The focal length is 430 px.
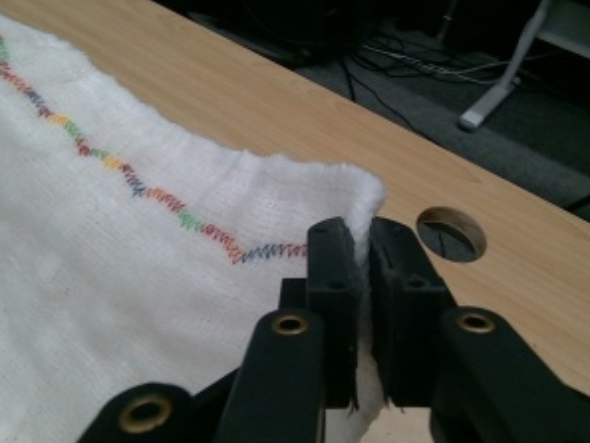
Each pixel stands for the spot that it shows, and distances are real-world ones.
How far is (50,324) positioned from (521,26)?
2.152 metres

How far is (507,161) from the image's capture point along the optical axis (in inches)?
57.55

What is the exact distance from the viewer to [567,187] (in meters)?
1.406

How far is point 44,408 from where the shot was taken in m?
0.165

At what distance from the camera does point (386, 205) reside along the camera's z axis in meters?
0.301

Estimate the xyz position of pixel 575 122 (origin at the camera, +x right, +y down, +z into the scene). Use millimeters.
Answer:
(1153, -409, 1700)

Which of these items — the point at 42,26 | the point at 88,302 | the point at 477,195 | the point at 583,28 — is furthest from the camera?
the point at 583,28

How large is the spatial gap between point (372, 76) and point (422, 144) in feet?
4.892

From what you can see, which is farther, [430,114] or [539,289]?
[430,114]

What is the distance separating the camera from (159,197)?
15.6 centimetres

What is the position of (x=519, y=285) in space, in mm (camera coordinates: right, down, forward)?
(144, 41, 267)

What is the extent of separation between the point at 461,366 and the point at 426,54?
2.064 metres

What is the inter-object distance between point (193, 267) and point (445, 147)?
1.482 m

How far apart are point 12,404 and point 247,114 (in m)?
0.250

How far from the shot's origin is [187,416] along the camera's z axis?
2.20 inches

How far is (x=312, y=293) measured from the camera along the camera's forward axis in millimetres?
74

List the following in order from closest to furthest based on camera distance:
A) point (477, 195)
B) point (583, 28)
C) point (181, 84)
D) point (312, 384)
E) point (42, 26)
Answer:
point (312, 384) < point (477, 195) < point (181, 84) < point (42, 26) < point (583, 28)

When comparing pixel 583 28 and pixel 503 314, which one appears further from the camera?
pixel 583 28

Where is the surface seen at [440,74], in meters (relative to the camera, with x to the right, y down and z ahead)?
(0.616, -0.623, 1.792)

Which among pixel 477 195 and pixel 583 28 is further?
pixel 583 28

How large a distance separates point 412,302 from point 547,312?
0.231 m

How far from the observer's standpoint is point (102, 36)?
0.404m

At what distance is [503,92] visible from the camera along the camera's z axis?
1.702 metres
